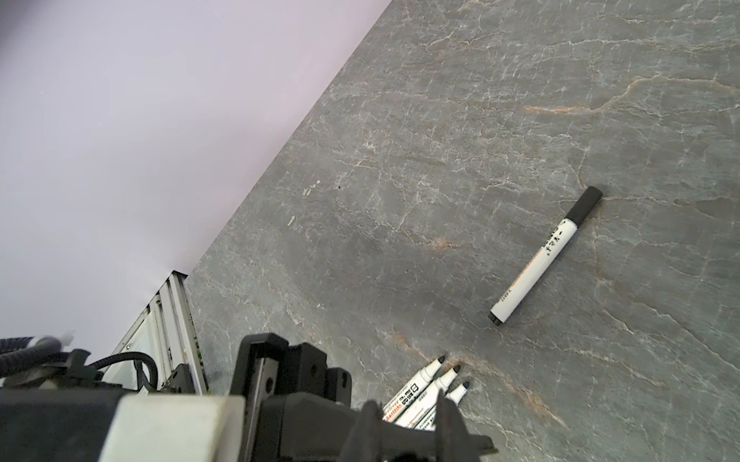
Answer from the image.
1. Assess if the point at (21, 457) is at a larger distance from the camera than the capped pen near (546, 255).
No.
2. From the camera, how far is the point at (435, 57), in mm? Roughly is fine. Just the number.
505
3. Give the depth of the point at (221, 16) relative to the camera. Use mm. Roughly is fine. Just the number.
581
